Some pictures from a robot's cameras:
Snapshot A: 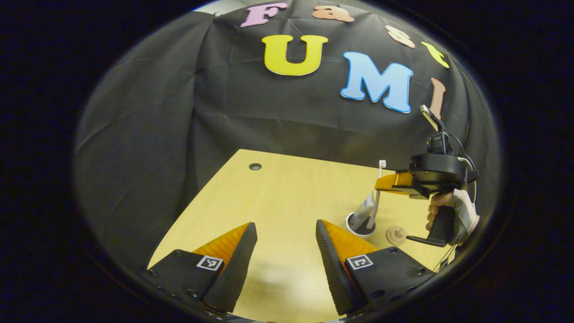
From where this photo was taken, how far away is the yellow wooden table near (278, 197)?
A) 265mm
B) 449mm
B

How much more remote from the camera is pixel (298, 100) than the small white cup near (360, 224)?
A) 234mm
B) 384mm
B

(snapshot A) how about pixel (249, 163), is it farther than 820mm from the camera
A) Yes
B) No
B

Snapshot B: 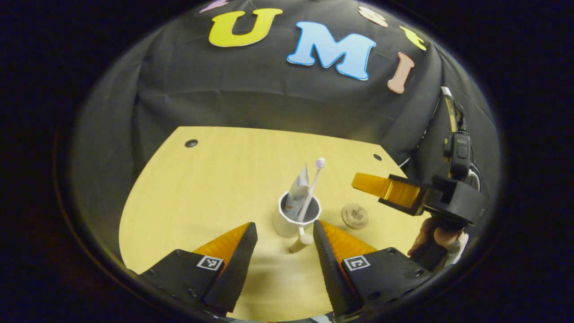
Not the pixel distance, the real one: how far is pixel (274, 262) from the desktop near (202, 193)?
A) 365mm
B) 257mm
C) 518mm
B

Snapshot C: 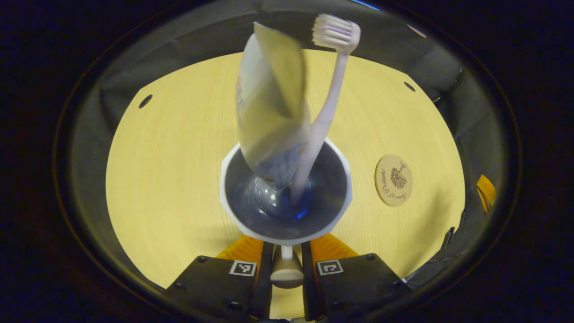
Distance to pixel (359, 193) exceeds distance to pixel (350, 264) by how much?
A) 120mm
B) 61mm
A

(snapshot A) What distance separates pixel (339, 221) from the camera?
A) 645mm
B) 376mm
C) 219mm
B

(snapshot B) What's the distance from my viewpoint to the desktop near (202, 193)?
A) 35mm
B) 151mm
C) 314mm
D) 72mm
C

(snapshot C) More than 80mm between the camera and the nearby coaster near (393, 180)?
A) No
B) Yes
B

